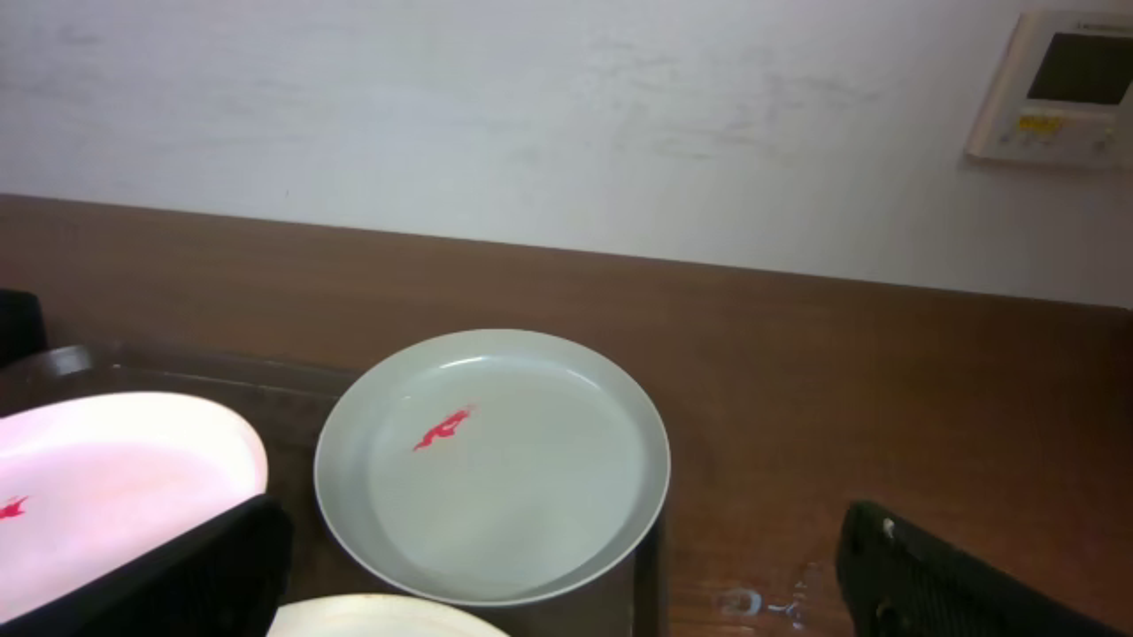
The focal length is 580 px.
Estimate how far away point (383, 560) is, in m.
0.270
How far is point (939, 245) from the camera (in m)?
0.598
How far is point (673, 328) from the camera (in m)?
0.498
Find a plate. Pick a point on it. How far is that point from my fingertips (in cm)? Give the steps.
Where the fingertips would meet: at (560, 527), depth ≈ 9.5 cm
Plate: at (493, 452), depth ≈ 33.1 cm
Ahead = object depth - fingertip depth = 33.1 - 9.5 = 23.6 cm
Right of the fingertips ≈ -3.9 cm
Down from the fingertips ≈ 4.3 cm
Total distance = √(ahead² + right² + down²) = √(23.6² + (-3.9)² + 4.3²) = 24.3 cm
